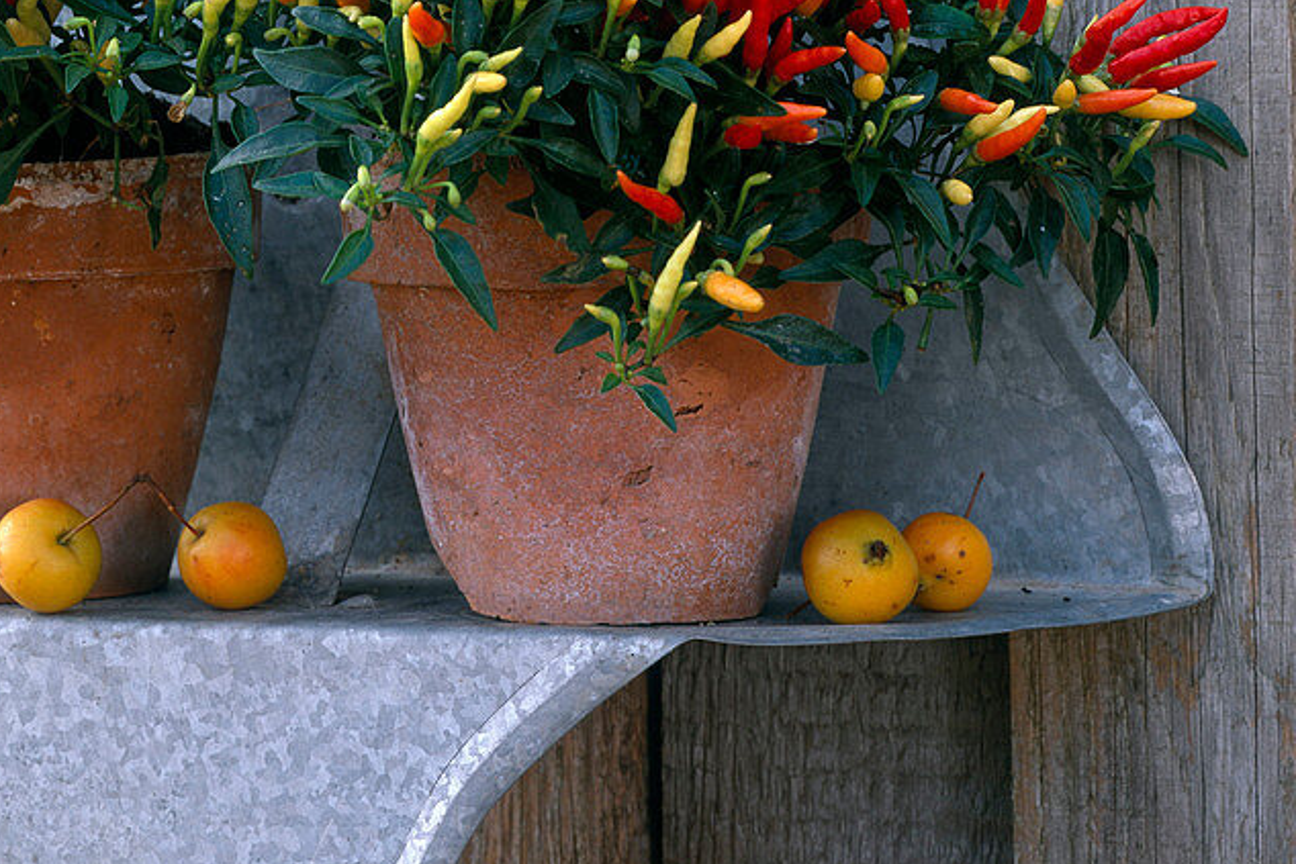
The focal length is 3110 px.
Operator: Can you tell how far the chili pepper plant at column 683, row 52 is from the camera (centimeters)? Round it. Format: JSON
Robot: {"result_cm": 79}
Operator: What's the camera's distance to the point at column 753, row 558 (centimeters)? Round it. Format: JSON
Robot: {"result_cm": 85}
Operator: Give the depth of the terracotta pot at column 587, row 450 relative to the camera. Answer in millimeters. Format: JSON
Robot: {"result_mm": 834}
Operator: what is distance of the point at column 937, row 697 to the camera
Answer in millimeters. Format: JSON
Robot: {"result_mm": 984}
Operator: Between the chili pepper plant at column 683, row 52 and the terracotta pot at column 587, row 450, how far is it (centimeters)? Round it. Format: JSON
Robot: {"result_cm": 12}
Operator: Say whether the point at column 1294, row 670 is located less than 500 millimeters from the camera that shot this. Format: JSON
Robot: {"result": false}
